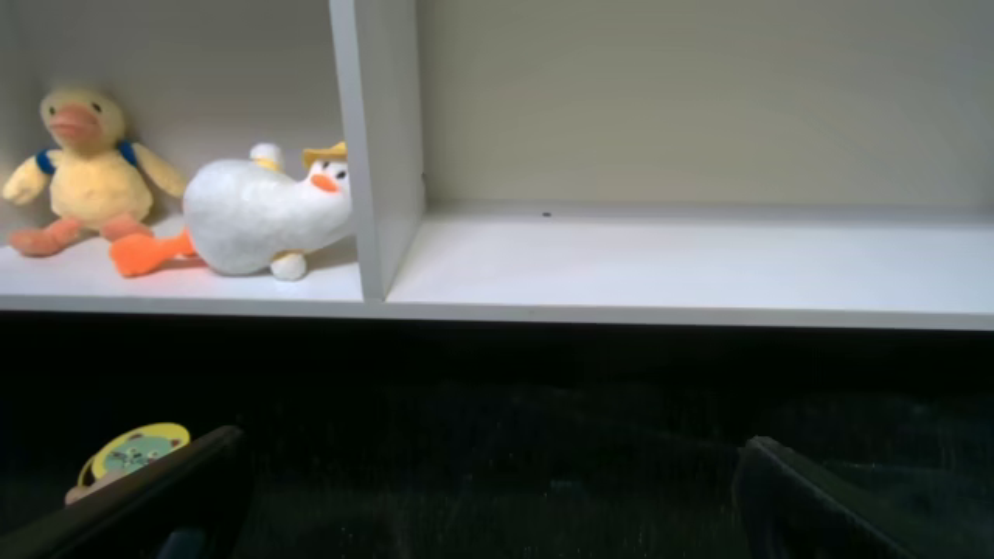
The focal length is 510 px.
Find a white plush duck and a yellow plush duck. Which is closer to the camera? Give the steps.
White plush duck: pixel (255, 218), depth ≈ 31.4 cm
Yellow plush duck: pixel (78, 163), depth ≈ 37.9 cm
Comparison: 31.4 < 37.9
Closer: white plush duck
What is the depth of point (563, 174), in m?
0.459
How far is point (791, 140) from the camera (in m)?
0.445
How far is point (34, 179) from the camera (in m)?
0.381
